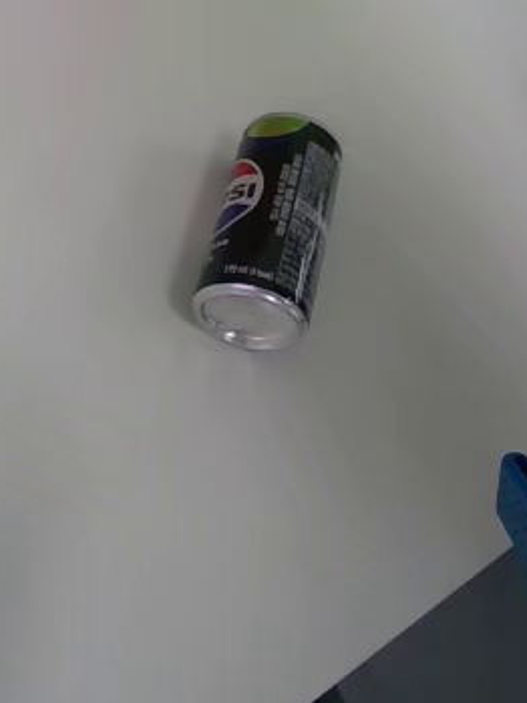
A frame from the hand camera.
dist the can at (x=270, y=225) to the point at (x=387, y=637) - 0.189 m
dist the point at (x=210, y=418) to the point at (x=371, y=517) - 0.091 m
dist the point at (x=218, y=153) to the point at (x=350, y=296) - 0.102 m
dist the point at (x=421, y=493) to the point at (x=296, y=350) - 0.093 m
